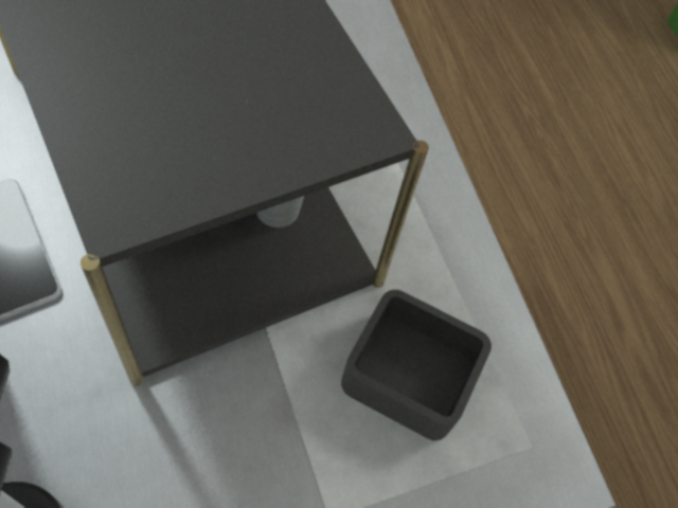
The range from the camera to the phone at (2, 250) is 74.4 centimetres.
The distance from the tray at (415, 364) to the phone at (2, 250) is 42.6 centimetres.
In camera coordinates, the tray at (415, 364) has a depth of 73.1 centimetres.
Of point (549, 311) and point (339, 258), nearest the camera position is point (339, 258).
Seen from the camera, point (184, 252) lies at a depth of 75.7 centimetres.
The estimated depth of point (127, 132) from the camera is 55.5 centimetres.
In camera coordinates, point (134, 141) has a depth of 55.2 centimetres.
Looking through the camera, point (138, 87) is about 57.7 centimetres away.
